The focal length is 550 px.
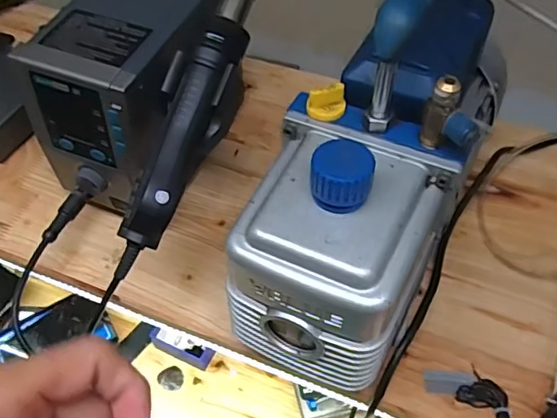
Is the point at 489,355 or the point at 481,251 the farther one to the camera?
the point at 481,251

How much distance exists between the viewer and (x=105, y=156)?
17.74 inches

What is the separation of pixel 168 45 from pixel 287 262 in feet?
0.710

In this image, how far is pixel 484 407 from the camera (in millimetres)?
412

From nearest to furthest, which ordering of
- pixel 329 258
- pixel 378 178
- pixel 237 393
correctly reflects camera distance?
pixel 329 258 → pixel 378 178 → pixel 237 393

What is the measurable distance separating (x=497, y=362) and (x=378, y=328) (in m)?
0.165

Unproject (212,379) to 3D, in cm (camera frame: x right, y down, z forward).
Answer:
(-8.9, 23.2, 72.8)

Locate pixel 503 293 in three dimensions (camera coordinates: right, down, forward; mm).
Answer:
(193, 73, 473)

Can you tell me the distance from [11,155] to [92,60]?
0.234 meters

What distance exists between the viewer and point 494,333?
17.69 inches

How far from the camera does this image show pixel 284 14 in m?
1.872

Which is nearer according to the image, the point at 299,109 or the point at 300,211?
the point at 300,211

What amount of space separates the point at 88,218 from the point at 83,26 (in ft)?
0.589

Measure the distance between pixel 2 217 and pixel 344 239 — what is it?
1.233 feet

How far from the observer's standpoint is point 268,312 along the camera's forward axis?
1.130 feet

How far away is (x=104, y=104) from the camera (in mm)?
408

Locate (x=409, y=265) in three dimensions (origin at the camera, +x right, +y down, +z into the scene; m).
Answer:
(0.078, 0.034, 0.326)

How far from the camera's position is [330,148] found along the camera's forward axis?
1.043 feet

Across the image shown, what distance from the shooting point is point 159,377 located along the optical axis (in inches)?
28.74

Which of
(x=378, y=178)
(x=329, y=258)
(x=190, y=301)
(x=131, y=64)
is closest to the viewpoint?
(x=329, y=258)

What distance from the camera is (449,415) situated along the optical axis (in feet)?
1.351

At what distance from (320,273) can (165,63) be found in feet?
0.724

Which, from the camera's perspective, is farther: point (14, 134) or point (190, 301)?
point (14, 134)
